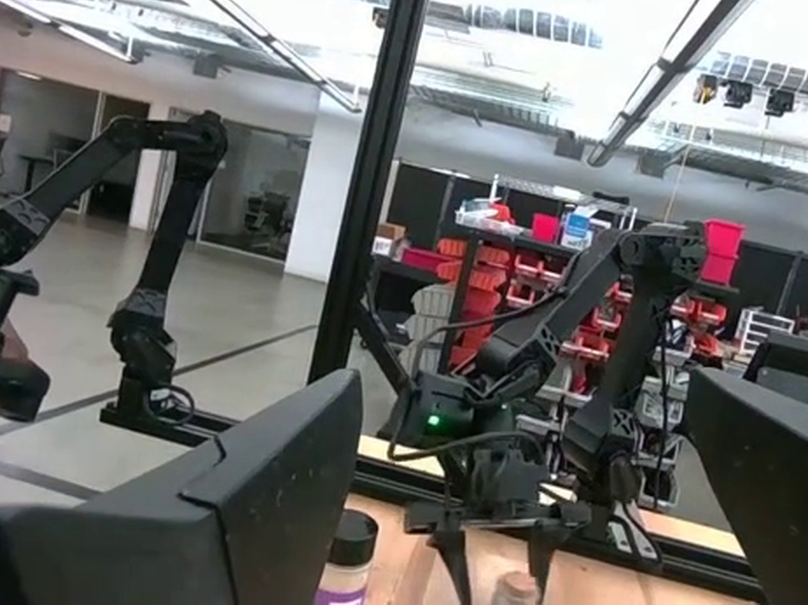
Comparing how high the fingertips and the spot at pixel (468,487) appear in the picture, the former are higher.
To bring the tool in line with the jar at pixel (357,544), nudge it left.
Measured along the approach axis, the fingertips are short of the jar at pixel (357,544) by 227 millimetres.
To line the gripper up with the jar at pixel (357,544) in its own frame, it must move 263 millimetres down.
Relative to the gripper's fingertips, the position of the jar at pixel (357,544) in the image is lower.
